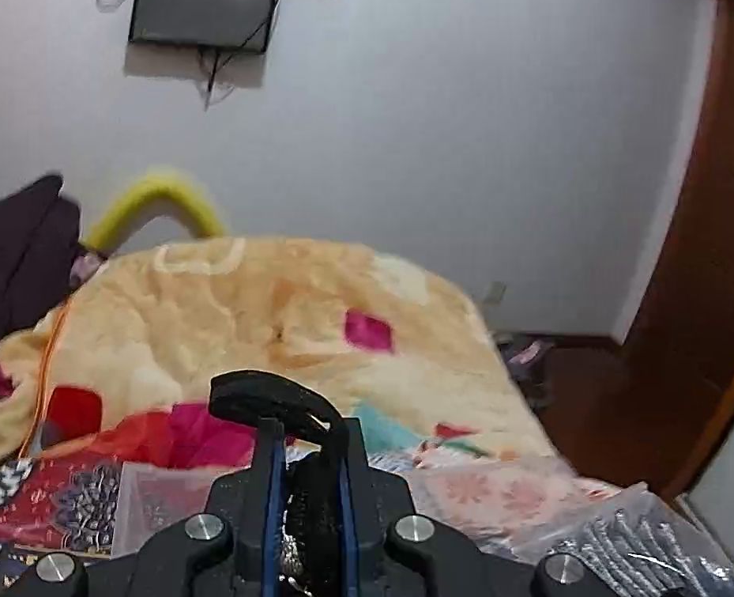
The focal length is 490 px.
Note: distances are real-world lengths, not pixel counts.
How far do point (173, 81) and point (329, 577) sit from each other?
1436mm

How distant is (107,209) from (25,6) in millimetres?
711

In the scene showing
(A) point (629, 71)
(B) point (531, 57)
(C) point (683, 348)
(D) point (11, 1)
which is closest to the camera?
(D) point (11, 1)

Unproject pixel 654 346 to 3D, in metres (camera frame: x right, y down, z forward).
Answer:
(1.386, 0.217, 2.031)

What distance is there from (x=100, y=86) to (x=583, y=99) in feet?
5.523

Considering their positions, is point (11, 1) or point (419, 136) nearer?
point (11, 1)

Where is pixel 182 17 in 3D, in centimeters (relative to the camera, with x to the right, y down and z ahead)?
(-47.5, -76.9, 108.9)

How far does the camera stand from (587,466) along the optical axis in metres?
1.486

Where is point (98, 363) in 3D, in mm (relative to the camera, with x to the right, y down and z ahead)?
(-342, 83, 552)

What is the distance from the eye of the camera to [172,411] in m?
0.459

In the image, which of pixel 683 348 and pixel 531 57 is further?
pixel 683 348

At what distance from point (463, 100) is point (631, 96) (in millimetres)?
841

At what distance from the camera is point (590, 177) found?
5.946 ft

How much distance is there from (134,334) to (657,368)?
220.1cm

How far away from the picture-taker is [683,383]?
71.78 inches

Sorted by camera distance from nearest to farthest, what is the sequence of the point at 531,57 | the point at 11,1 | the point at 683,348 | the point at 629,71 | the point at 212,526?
1. the point at 212,526
2. the point at 11,1
3. the point at 531,57
4. the point at 629,71
5. the point at 683,348

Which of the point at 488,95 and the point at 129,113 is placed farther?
the point at 488,95

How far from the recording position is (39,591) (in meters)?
0.049

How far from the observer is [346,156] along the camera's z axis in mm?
1493

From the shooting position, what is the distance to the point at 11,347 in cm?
52.1

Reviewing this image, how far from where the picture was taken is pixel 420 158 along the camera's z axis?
1.570 metres

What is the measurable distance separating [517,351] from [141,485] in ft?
4.836

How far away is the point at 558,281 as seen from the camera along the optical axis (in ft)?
6.589
